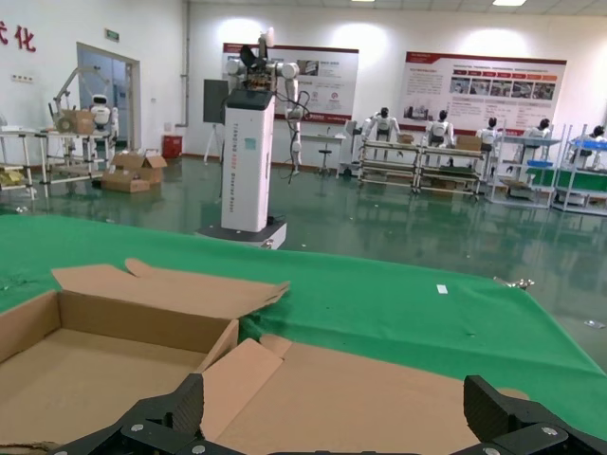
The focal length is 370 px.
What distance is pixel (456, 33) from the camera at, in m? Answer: Roughly 5.924 m from the viewpoint.
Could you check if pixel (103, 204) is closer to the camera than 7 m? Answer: Yes
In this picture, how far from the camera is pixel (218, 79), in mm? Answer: Close to 6677 mm.
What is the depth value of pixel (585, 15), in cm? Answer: It's roughly 557.9 cm from the lens.
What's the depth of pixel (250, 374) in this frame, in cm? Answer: 38.9 cm.
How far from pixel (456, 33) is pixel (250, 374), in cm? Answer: Looks like 691.4 cm.
